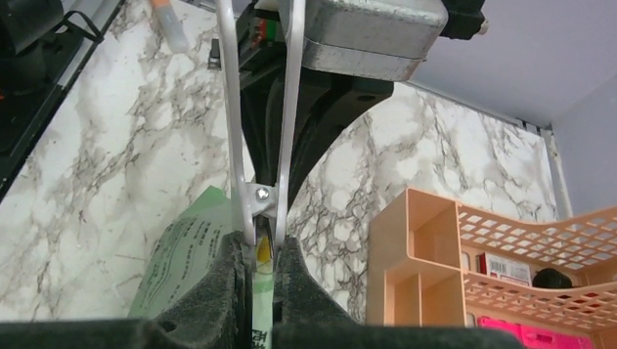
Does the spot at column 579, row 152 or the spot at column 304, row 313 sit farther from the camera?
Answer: the spot at column 579, row 152
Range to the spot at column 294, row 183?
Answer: 24.1 cm
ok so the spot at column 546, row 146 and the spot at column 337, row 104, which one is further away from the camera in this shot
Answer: the spot at column 546, row 146
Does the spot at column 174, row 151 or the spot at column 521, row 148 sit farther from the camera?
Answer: the spot at column 521, row 148
